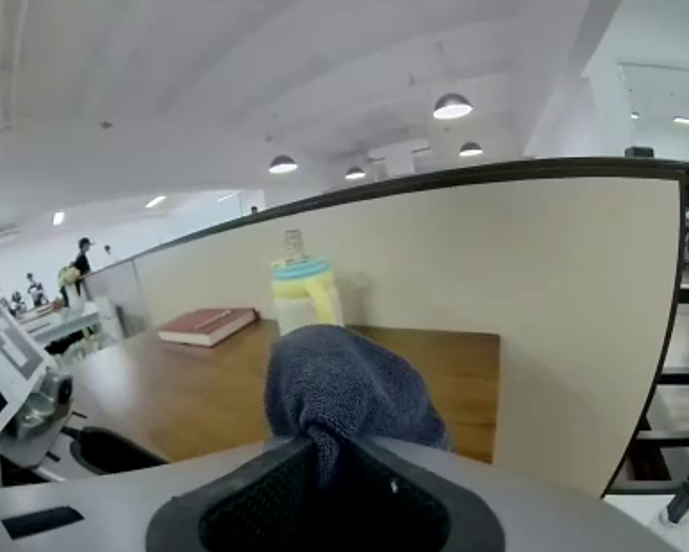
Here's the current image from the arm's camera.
How far from the camera would you say the point at <215, 84> is?
The camera is 338.3 centimeters from the point at <215, 84>.
From the camera's viewpoint, is the point at <84, 365> closer in than the point at <291, 102>?
Yes
Which is nearer in depth, the point at <420, 354> or the point at <181, 440>?
Going with the point at <181, 440>.
Answer this for the image: the point at <395, 68> closer to the camera than the point at <93, 395>?
No
Estimate the distance that separates the point at <395, 68> and the point at <84, 365>.
Around 479.3 centimeters.
What's the spatial distance between the point at <215, 84> and the point at <93, 395>?
They're about 455.3 centimeters apart.
